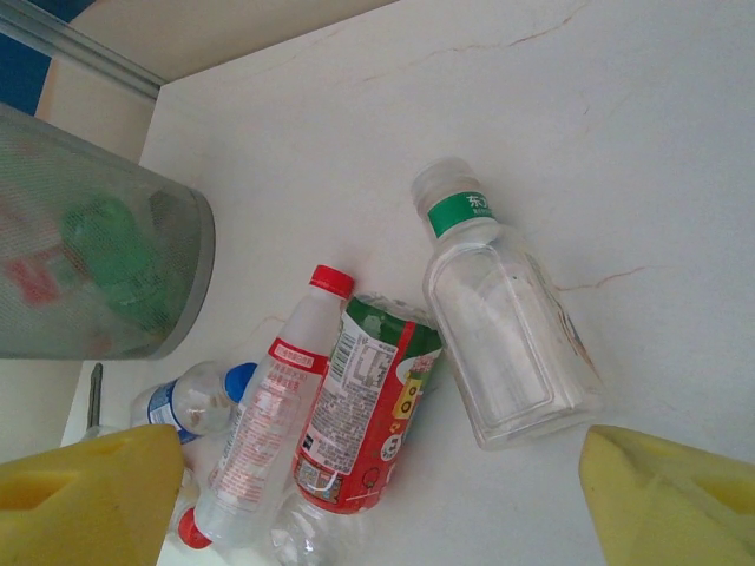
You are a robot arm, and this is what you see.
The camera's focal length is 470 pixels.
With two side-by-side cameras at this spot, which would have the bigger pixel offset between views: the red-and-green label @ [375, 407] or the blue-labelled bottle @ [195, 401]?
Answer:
The red-and-green label
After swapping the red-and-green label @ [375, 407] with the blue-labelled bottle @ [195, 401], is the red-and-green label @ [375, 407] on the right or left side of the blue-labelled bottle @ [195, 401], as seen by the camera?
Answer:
Left
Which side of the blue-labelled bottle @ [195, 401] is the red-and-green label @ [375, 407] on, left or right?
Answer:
Right
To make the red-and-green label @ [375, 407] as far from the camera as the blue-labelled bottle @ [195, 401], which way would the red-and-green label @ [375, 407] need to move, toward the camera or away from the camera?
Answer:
Away from the camera
